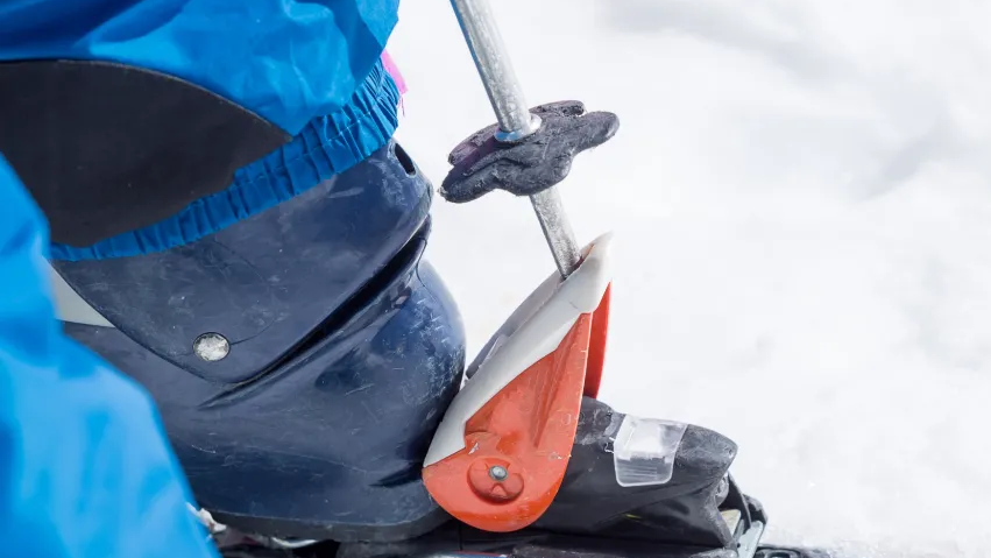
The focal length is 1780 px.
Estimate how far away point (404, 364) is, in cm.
54.9
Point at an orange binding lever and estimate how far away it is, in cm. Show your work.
Pixel: (524, 403)
Endpoints: (466, 523), (606, 237)
Size in the image = √((606 - 466)² + (523 - 237)²) = 318 px
Physical size ≈ 10.0 cm
Depth = focal length × physical size / size in the image = 1780 × 10.0 / 318 = 56.0 cm
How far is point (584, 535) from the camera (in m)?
0.58
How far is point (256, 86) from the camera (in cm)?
46.4
